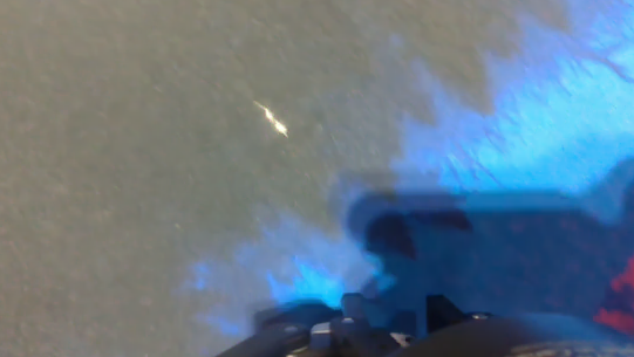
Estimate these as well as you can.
<question>Check: the spot at column 448, row 125 nearer than 50 centimetres to camera? Return a boolean.</question>
<answer>true</answer>
<question>How far are the spot at column 448, row 125 and the spot at column 83, row 320 from each other? Round it.</question>
<answer>18 centimetres</answer>
<question>Would you say the spot at column 83, row 320 sits under 10 centimetres away from the camera? Return a boolean.</question>
<answer>false</answer>
<question>Range to the spot at column 489, row 110? Round it.</question>
<answer>22 centimetres</answer>
<question>Estimate the distance from the camera to the spot at column 575, row 292. Round it.</question>
<answer>23 centimetres</answer>
<question>Estimate, in the real 3D scene, the distance from the spot at column 489, row 110 to the spot at column 621, row 211. Round it.</question>
<answer>7 centimetres</answer>
<question>Tell me how far into the scene the spot at column 87, row 151 sits, measured from the camera. Round it.</question>
<answer>22 centimetres</answer>
<question>Quick one: depth of the spot at column 347, row 252? Round it.</question>
<answer>23 centimetres</answer>
